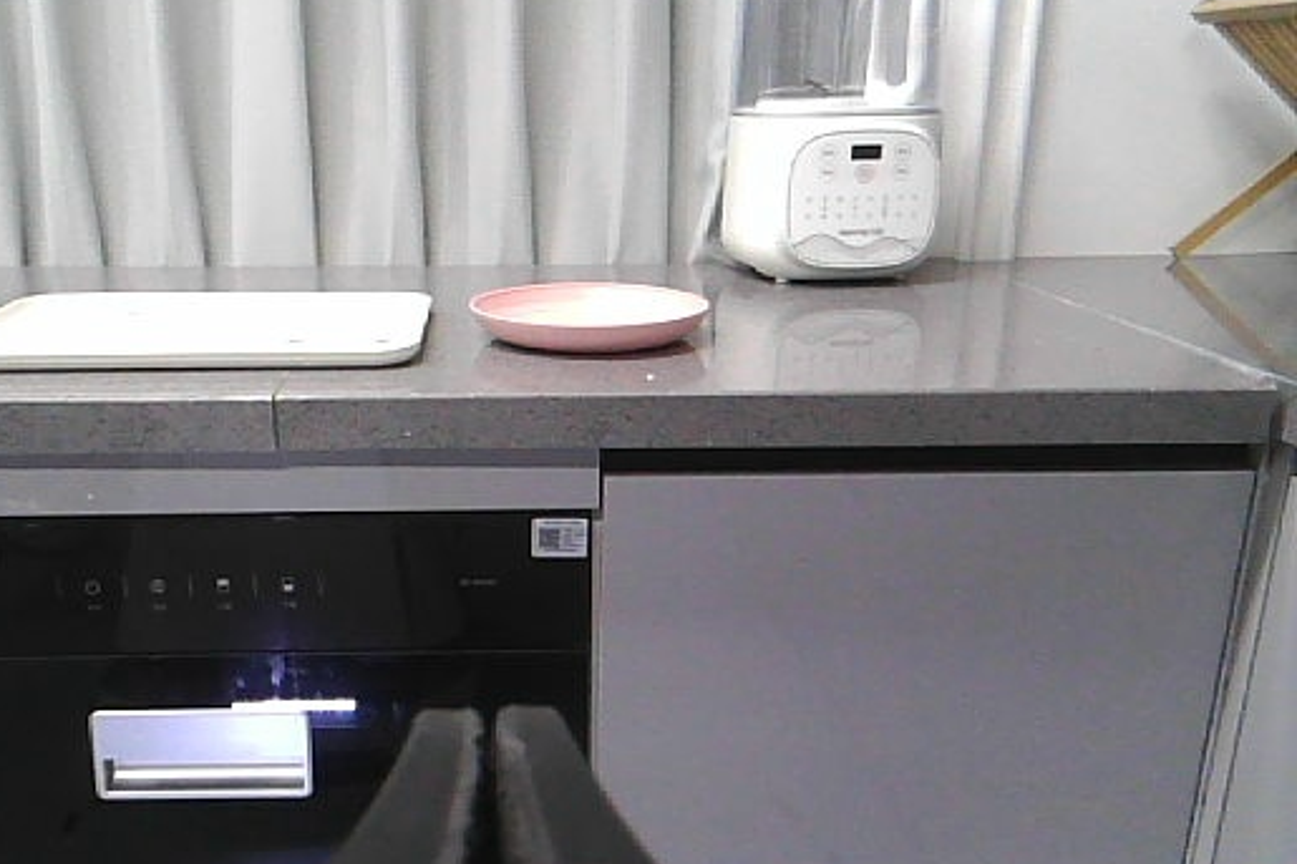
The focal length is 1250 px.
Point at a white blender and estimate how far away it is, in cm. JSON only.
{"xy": [829, 195], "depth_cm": 122.3}
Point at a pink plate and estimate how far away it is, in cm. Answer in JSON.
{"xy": [628, 326], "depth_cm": 93.8}
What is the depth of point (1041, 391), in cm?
85.2
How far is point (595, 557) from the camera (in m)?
0.902
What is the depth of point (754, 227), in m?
1.283
